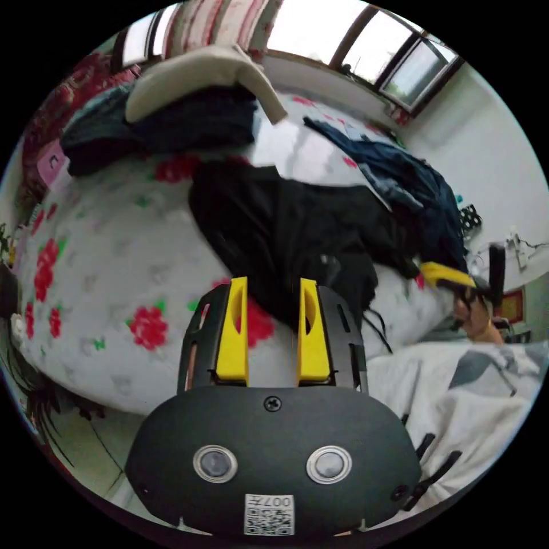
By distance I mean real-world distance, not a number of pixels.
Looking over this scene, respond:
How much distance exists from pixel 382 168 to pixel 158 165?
0.762 m

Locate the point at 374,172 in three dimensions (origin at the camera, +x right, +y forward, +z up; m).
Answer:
(0.384, 0.490, 0.421)

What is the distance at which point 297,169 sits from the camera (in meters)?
0.405

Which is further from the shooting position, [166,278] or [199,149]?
[199,149]

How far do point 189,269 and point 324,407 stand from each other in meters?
0.259

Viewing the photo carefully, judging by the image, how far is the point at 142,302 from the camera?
0.198m

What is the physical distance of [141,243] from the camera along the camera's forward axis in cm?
22.9

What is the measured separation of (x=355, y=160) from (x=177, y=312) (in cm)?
81.4

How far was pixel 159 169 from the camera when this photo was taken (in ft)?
0.966

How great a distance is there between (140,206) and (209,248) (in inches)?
8.21

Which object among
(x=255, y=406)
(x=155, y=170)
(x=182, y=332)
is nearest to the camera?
(x=255, y=406)

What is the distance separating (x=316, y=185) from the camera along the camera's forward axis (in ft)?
1.200

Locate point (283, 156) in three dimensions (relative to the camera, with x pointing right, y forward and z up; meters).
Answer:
(0.016, 0.416, 0.374)

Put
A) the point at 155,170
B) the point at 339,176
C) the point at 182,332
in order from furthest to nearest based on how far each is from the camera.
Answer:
the point at 339,176 > the point at 155,170 > the point at 182,332

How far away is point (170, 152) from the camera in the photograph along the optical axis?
323mm

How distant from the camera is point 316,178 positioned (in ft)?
1.337

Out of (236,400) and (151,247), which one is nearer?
(236,400)

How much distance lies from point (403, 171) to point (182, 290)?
77.6 centimetres

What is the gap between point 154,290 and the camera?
8.30 inches

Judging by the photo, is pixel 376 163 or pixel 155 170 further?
pixel 376 163

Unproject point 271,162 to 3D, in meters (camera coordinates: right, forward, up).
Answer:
(-0.019, 0.389, 0.327)

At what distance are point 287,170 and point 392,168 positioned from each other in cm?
43.2

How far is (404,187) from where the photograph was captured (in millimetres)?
422
